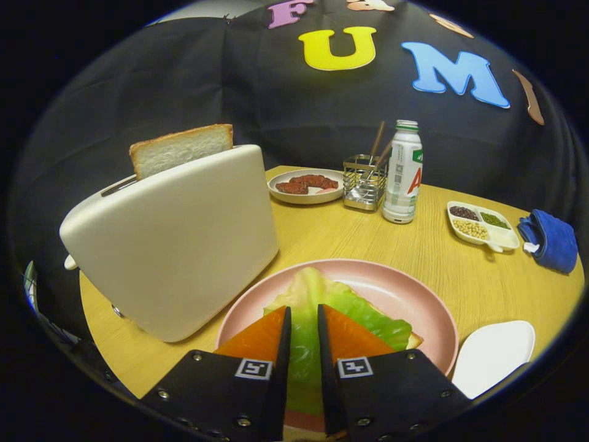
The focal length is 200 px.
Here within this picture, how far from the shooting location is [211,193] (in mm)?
155

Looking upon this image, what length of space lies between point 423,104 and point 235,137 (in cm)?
78.7

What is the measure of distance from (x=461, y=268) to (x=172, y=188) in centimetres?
35.1

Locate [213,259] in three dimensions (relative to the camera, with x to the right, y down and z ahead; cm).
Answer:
(-7.6, 4.1, 17.1)

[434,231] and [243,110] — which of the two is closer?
[434,231]

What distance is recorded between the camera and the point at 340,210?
396 millimetres

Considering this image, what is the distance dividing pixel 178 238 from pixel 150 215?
33 millimetres

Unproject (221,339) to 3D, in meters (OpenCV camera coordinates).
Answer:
(-0.065, 0.117, 0.133)

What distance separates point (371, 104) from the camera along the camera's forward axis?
19.41 inches

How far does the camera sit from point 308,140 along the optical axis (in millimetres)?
671

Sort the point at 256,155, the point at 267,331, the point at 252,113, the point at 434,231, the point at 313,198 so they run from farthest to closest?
the point at 252,113, the point at 313,198, the point at 434,231, the point at 256,155, the point at 267,331

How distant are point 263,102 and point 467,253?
2.811 feet

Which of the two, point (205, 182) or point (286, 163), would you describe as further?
point (286, 163)

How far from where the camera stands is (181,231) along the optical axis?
137 millimetres

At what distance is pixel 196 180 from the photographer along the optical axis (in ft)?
0.455

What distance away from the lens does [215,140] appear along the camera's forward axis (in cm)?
16.7

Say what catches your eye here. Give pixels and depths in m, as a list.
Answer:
- toaster (172, 239): 0.131 m
- worktop (399, 245): 0.271 m
- pink plate (435, 319): 0.127 m

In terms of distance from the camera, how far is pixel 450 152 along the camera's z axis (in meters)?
0.426
